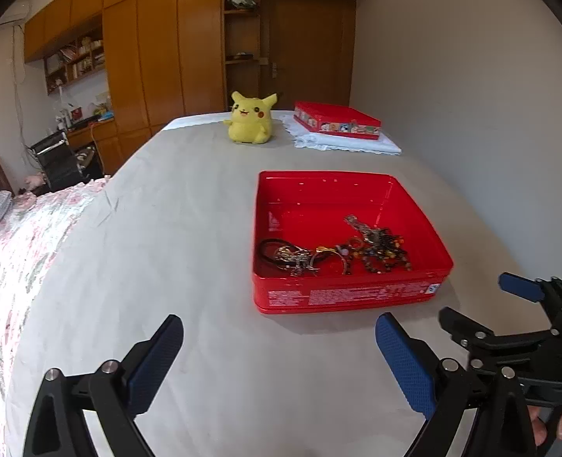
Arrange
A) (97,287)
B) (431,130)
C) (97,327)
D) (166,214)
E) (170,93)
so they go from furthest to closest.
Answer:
(170,93), (431,130), (166,214), (97,287), (97,327)

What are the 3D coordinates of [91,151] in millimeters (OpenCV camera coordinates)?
(-1870, -811, 1740)

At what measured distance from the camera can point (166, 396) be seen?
0.582 feet

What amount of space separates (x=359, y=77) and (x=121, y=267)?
2640mm

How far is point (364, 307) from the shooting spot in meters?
0.265

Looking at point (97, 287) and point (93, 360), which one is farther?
point (97, 287)

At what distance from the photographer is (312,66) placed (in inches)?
85.68

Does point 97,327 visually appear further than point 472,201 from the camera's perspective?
No

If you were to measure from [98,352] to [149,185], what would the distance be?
39.7cm

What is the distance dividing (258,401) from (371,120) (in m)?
0.827

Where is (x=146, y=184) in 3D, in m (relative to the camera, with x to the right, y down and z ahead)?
(-0.316, -0.108, 0.493)

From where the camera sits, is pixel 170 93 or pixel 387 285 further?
pixel 170 93

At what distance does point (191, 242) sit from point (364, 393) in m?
0.312

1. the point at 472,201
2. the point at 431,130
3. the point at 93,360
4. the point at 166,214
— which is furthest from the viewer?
the point at 431,130

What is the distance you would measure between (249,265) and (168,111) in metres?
2.077

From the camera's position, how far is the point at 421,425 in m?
0.148

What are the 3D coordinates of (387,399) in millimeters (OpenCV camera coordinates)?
(109, 171, 179)

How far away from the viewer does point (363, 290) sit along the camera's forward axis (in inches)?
9.49

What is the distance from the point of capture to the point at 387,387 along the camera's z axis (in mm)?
190

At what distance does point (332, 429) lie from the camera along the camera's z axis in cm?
16.1

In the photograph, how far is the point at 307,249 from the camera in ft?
1.106

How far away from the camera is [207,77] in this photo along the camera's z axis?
5.441ft

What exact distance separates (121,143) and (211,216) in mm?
2219
